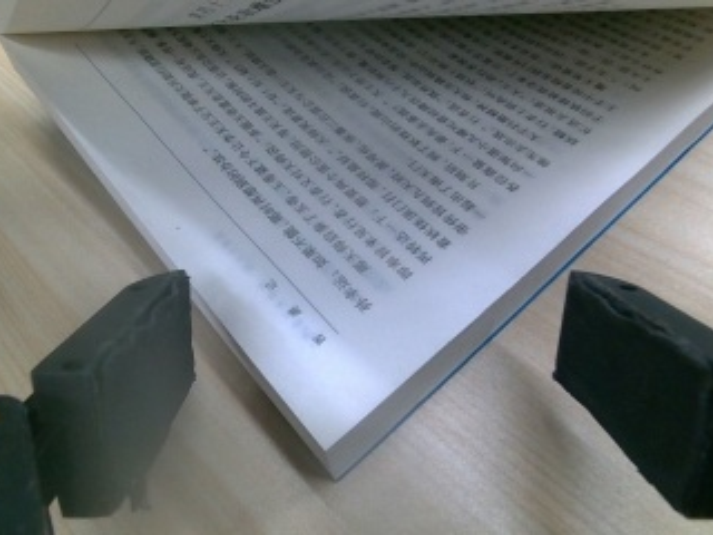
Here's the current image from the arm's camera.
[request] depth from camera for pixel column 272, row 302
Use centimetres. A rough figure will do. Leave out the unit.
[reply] 10
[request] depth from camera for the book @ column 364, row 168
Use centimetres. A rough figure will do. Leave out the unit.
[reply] 14
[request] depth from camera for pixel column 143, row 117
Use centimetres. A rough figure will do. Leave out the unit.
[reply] 14
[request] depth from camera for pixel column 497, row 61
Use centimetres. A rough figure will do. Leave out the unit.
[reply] 16
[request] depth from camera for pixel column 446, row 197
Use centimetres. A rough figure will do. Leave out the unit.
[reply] 13
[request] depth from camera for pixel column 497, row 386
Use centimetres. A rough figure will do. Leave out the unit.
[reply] 12
